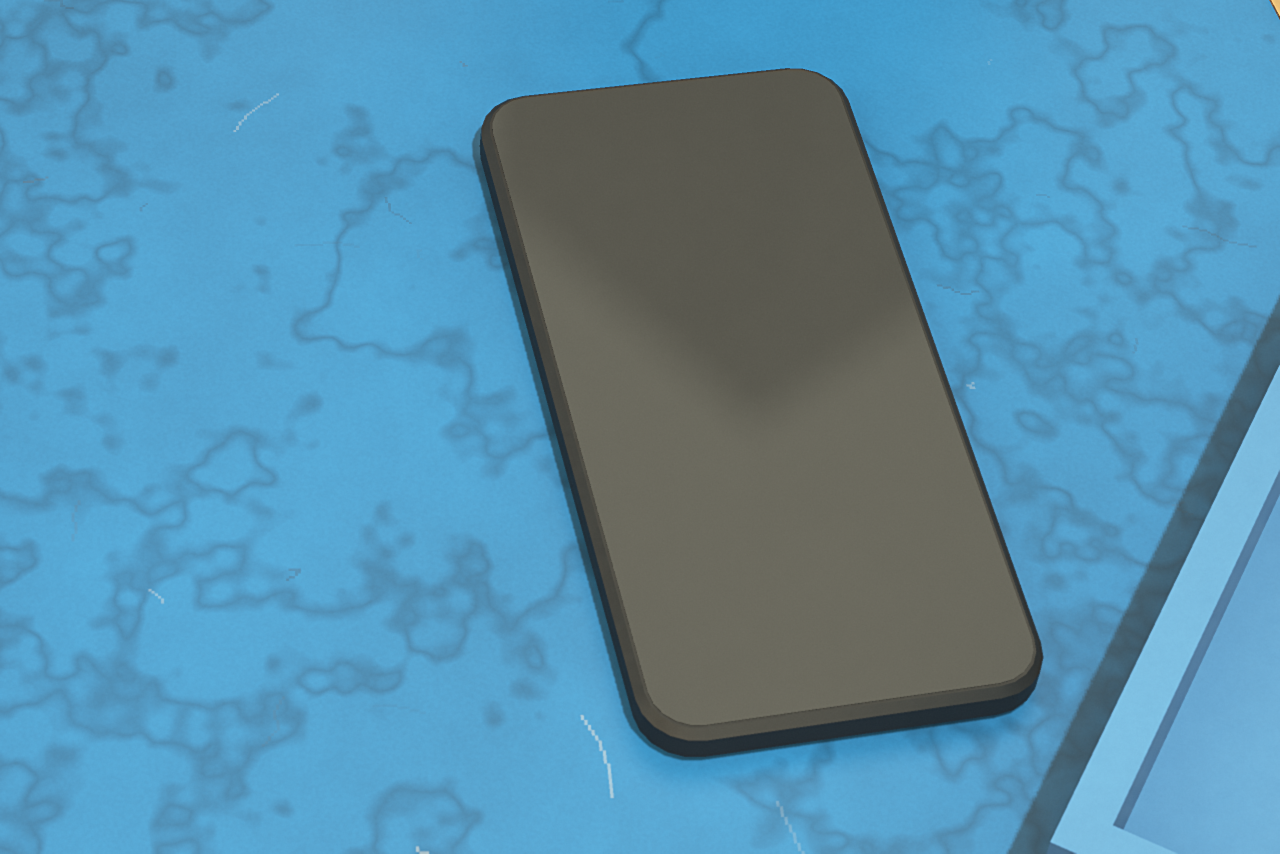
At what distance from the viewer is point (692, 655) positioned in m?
0.649

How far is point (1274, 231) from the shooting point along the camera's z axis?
733mm

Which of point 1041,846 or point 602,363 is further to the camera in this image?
point 602,363

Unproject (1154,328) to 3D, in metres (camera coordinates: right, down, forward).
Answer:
(0.096, -0.018, 0.715)

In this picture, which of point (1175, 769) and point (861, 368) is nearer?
point (1175, 769)

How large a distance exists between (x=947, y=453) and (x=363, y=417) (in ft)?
0.342

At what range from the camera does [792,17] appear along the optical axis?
0.757 m

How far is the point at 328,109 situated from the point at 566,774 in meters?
0.156

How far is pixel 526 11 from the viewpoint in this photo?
2.466 feet

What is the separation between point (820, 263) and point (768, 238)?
1.1 cm

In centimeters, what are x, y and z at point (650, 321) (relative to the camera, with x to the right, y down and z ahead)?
(0.2, -1.9, 69.4)

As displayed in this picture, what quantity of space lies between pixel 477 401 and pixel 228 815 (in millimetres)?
98

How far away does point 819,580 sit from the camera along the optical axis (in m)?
0.661

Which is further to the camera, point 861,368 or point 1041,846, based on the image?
point 861,368

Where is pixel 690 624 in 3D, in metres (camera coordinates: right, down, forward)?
(0.009, 0.034, 0.653)

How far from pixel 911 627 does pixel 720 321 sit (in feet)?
0.241

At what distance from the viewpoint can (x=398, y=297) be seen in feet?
2.306

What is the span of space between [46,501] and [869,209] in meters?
0.163

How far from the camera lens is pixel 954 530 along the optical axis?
2.200ft

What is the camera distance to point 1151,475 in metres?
0.693

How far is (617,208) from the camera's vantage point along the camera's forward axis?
2.331 ft
